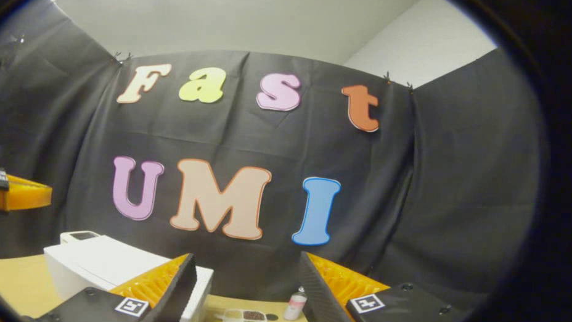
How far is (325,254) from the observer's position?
27.30 inches

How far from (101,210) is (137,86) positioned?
2.253ft

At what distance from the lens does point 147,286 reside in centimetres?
6.8

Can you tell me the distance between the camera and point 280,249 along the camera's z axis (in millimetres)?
674

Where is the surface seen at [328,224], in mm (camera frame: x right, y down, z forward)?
(175, 274, 719)

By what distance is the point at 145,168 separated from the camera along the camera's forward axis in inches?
24.81

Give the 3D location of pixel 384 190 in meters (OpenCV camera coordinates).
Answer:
(0.418, 0.130, 0.741)

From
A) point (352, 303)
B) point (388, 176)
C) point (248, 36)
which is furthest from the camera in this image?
point (248, 36)

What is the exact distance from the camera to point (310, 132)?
0.776 m

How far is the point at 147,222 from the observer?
596 mm

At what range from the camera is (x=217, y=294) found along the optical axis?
1.935ft

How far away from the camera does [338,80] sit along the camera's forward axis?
852 millimetres

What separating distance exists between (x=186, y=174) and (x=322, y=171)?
0.517 meters

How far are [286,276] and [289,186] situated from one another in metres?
0.413

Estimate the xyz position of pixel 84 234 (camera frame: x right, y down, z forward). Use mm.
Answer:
(-869, 362, 457)

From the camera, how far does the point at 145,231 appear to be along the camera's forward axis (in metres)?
0.585

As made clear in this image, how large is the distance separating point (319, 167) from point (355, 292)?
2.216 ft

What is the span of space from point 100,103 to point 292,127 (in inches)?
37.78

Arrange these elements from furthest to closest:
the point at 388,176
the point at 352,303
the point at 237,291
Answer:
the point at 388,176
the point at 237,291
the point at 352,303

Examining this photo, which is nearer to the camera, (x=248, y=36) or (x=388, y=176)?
(x=388, y=176)

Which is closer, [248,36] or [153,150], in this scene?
[153,150]

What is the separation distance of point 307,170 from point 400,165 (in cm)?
42.9
